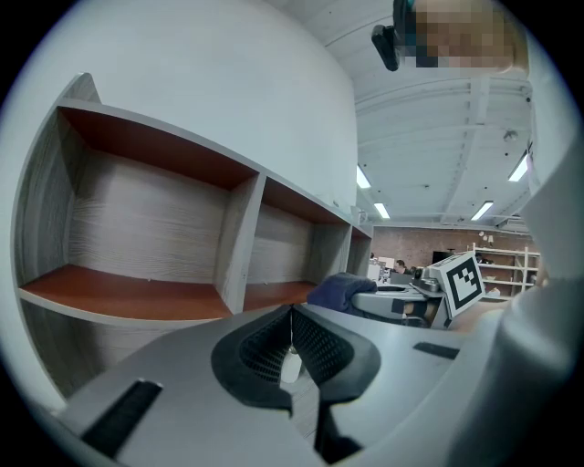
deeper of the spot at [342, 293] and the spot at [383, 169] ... The spot at [383, 169]
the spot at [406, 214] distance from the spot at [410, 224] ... 0.44 metres
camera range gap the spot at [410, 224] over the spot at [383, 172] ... 1.58 metres
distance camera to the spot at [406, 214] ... 3.95 metres
